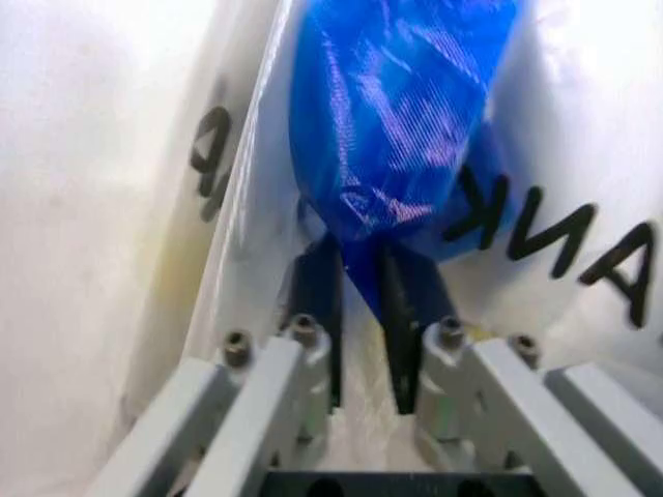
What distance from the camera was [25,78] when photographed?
13.1cm

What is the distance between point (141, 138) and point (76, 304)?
0.097m

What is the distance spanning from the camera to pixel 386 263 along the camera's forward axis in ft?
0.397

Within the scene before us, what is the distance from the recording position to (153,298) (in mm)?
209

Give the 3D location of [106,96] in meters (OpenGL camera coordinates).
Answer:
(-0.095, 0.050, -0.142)

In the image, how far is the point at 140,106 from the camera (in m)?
0.148

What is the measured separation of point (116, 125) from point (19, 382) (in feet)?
0.535

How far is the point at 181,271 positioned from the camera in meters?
0.203

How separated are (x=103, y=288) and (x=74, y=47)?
10.5 cm

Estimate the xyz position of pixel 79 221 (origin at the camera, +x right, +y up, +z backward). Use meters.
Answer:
(-0.126, 0.012, -0.169)

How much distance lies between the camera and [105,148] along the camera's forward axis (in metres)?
0.153

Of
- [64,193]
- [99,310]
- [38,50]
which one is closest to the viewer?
[38,50]

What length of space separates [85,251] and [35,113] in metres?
0.059

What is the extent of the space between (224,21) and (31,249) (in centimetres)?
13.3

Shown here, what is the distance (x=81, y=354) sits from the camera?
0.218 m

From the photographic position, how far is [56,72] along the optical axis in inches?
5.23

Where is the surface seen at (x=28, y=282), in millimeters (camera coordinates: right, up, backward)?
(-162, -12, -180)

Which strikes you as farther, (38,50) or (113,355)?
(113,355)

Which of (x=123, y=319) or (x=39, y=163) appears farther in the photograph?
(x=123, y=319)

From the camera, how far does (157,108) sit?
15.0cm

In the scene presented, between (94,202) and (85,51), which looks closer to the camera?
(85,51)

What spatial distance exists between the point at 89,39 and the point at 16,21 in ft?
0.072

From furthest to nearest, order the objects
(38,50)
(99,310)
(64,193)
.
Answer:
(99,310)
(64,193)
(38,50)
